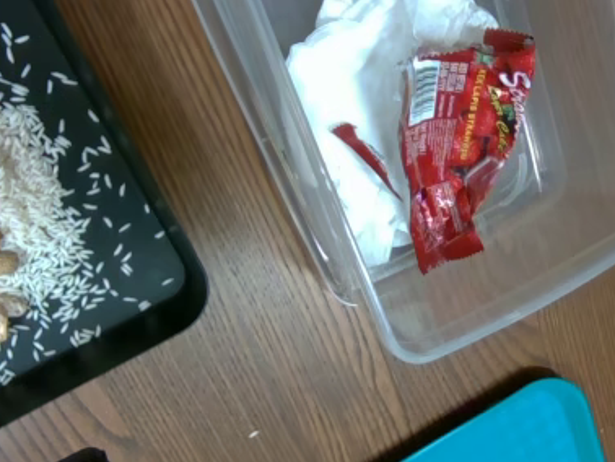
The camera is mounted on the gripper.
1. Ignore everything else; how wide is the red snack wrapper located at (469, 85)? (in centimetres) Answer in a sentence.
The real width of the red snack wrapper located at (469, 85) is roughly 6.0 centimetres.
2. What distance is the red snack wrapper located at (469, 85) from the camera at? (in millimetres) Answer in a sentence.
From the viewpoint of this photo, the red snack wrapper located at (469, 85) is 268 millimetres away.
